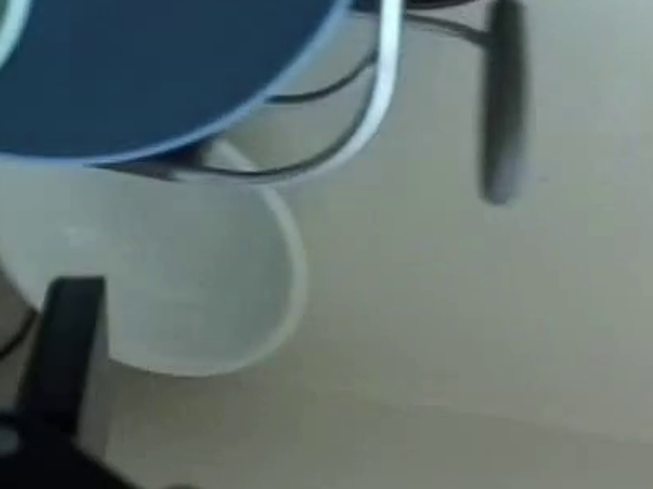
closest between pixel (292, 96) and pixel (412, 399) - Pixel (292, 96)
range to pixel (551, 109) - 41.5 cm
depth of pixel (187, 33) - 30.3 cm
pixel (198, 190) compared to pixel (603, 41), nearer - Pixel (603, 41)
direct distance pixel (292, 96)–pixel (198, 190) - 5.9 cm
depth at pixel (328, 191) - 45.9 cm
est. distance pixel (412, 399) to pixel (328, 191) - 10.8 cm
